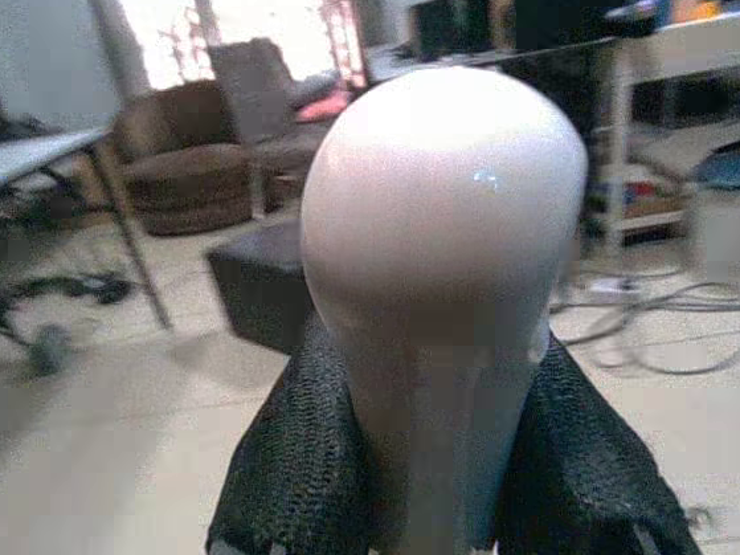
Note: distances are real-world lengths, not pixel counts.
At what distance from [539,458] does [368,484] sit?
21 mm

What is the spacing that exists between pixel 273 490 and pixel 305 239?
0.027 meters

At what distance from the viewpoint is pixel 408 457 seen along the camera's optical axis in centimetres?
6.0

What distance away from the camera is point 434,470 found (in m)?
0.060

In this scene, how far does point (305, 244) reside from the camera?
59 mm

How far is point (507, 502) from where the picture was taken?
6.8 centimetres

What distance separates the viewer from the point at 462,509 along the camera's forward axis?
65mm

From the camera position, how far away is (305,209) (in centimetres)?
6.1

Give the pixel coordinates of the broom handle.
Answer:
[441,296]

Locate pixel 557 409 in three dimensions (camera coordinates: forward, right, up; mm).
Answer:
(64, 22, -16)

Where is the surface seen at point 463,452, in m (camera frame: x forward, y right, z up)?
(0.059, 0.010, -0.019)

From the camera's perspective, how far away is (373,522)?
0.231ft

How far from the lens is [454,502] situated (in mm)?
64

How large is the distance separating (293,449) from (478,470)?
0.069 feet
